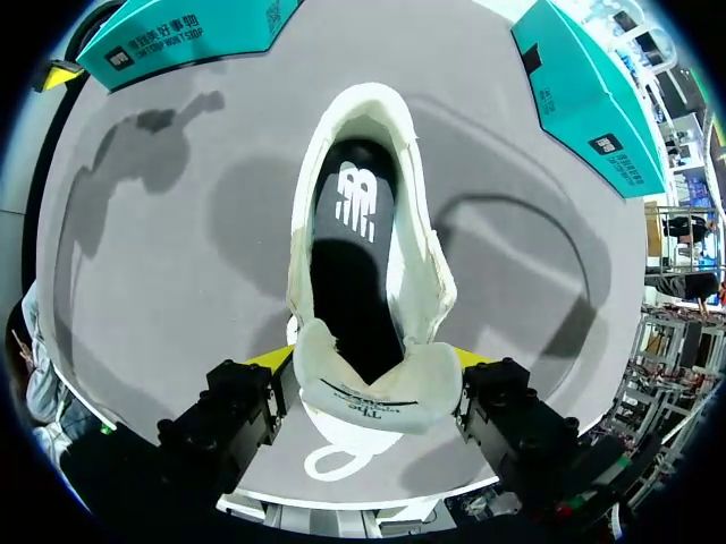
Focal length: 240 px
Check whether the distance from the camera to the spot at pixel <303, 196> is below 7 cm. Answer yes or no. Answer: No
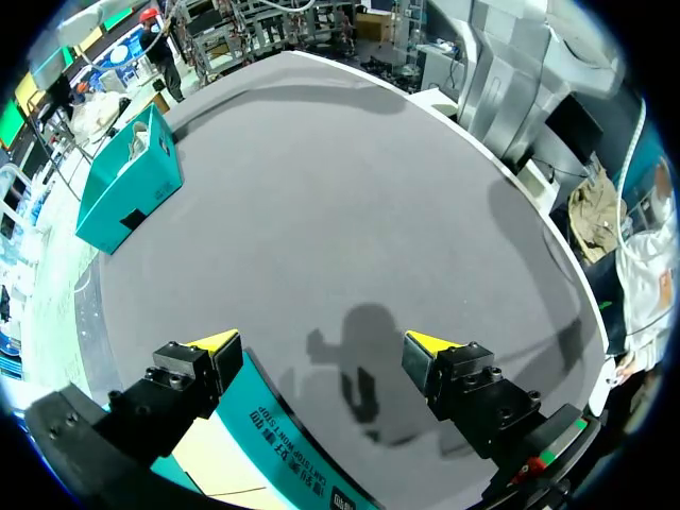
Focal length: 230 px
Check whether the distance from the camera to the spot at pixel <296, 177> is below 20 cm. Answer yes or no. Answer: No
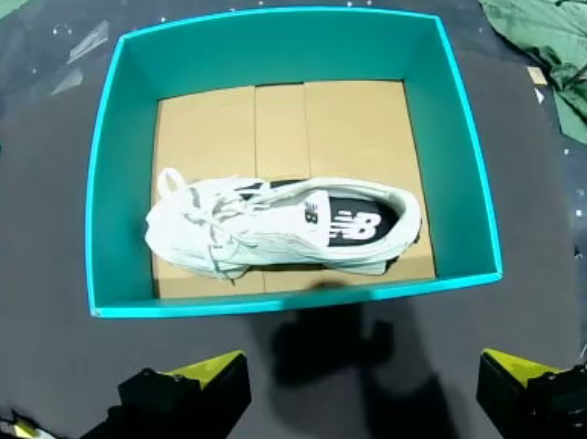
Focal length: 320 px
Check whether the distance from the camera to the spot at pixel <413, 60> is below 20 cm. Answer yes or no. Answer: No
